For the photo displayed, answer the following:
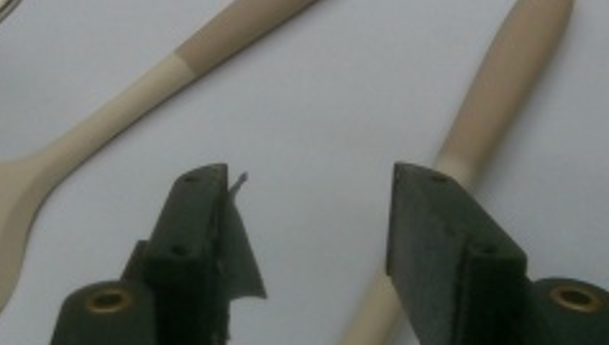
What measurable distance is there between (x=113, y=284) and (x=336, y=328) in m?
0.128

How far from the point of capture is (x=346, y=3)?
0.915ft

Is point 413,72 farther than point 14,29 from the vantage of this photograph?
No

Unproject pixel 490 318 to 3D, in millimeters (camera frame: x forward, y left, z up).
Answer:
(75, -24, -19)

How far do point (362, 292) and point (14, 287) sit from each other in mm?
132

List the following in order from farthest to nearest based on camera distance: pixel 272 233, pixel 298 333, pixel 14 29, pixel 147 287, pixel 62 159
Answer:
1. pixel 14 29
2. pixel 62 159
3. pixel 272 233
4. pixel 298 333
5. pixel 147 287

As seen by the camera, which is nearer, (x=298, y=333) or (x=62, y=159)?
(x=298, y=333)

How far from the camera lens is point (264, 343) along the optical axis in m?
0.188

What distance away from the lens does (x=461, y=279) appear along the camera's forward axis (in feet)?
0.244

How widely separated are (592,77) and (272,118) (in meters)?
0.133

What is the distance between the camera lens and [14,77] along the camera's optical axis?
0.892 ft

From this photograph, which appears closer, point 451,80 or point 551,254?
point 551,254

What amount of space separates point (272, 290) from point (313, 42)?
0.125 m

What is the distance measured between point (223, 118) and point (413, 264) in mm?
165

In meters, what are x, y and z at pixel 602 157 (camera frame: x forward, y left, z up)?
(0.217, -0.111, 0.006)

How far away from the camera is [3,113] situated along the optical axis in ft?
0.847

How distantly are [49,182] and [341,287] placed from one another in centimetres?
13.0

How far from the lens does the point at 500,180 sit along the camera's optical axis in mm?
215

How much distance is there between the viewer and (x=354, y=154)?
8.96 inches

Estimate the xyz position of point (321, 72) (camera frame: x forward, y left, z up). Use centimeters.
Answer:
(25.4, -0.7, 4.5)

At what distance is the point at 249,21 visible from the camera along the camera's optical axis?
26.1 centimetres

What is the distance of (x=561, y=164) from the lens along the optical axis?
217 millimetres

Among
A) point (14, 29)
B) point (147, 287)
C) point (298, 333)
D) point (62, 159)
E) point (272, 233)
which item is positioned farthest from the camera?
point (14, 29)
